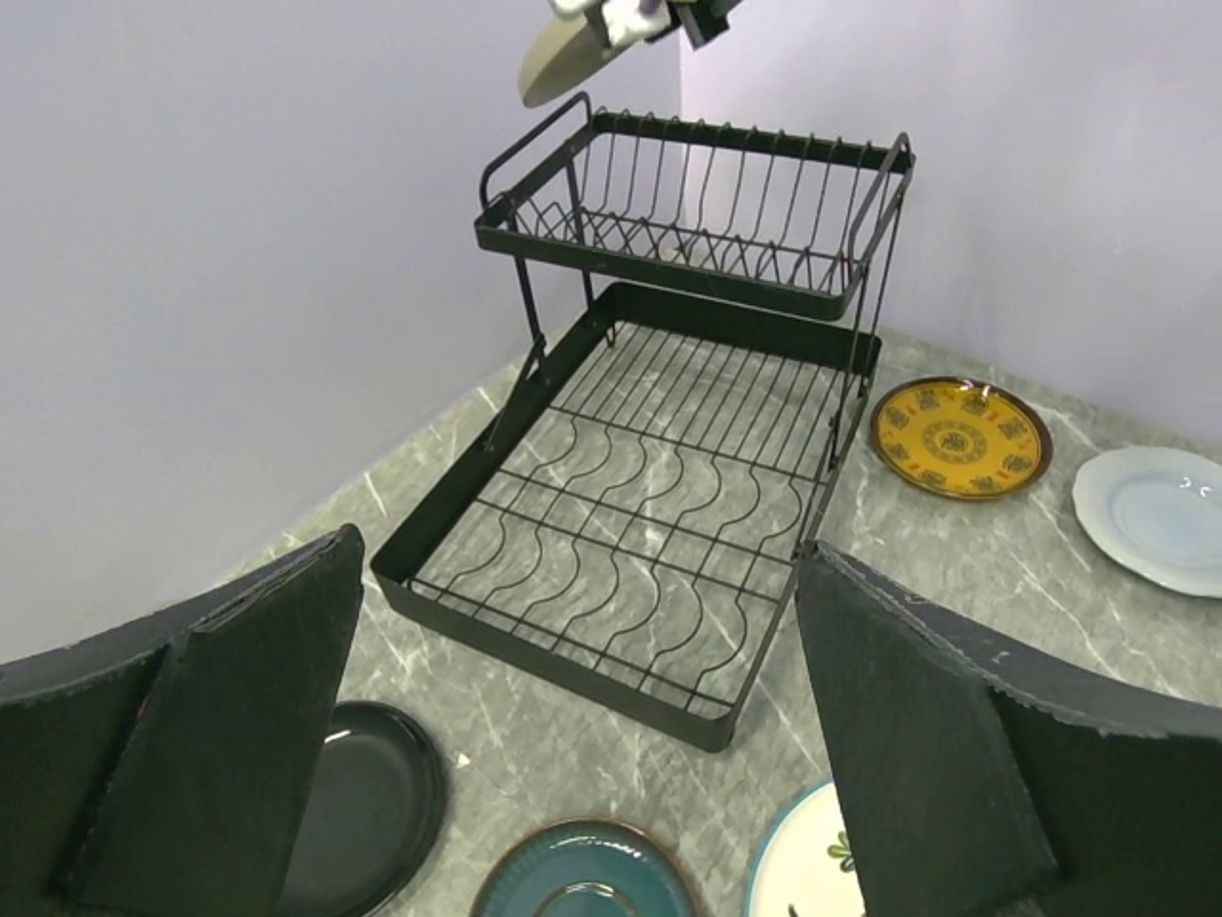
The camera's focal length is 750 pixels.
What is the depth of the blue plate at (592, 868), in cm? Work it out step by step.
Physical size ~ 11.1 cm
Opposite edges: (495, 868), (674, 868)
Size in the image = 674 - 495 = 179 px
Distance from the camera = focal length * physical size / size in the image = 750 * 11.1 / 179 = 46.5 cm
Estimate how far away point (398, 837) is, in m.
0.482
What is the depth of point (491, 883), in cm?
45.4
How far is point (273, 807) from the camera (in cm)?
11.1
